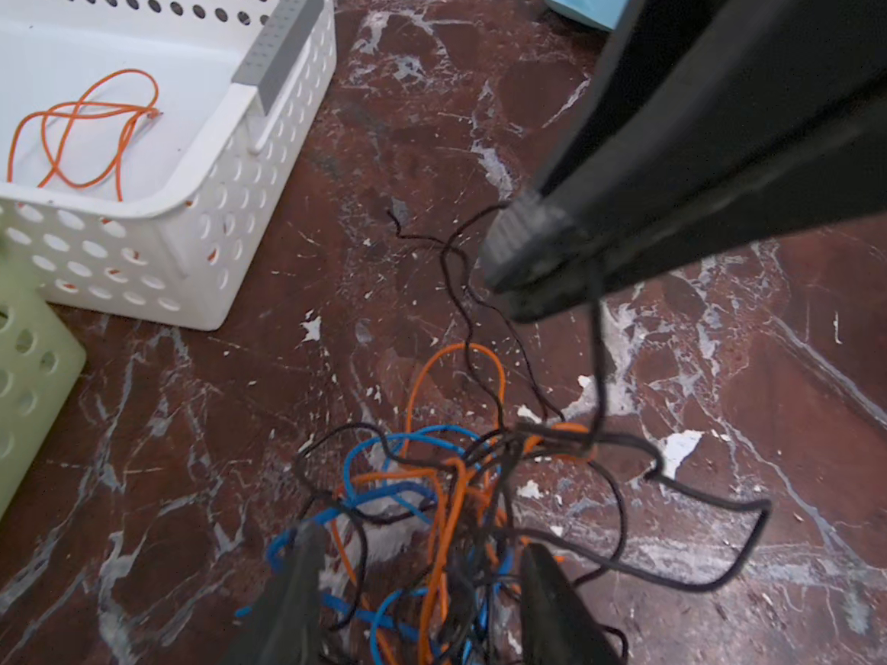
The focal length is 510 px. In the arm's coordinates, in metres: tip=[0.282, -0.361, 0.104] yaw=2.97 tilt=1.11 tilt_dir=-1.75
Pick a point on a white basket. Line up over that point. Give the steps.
White basket: at (183, 205)
Spot straight below the gripper: (419, 620)
Error right in the picture ≈ -0.079 m
Error up in the picture ≈ 0.105 m
Picture right, in the arm's axes = (cos(yaw), sin(yaw)) = (cos(2.97), sin(2.97)) = (-0.985, 0.171)
Picture up, in the arm's axes = (-sin(yaw), cos(yaw)) = (-0.171, -0.985)
Move = error right · picture right + error up · picture up = -0.079 · (-0.985, 0.171) + 0.105 · (-0.171, -0.985) = (0.060, -0.117) m
New position = tip + move = (0.282, -0.361) + (0.060, -0.117) = (0.342, -0.478) m
Distance to move = √(0.060² + (-0.117)²) = 0.131 m
Lined up before the move (within 0.02 m)? 0.131 ≥ 0.02, so no
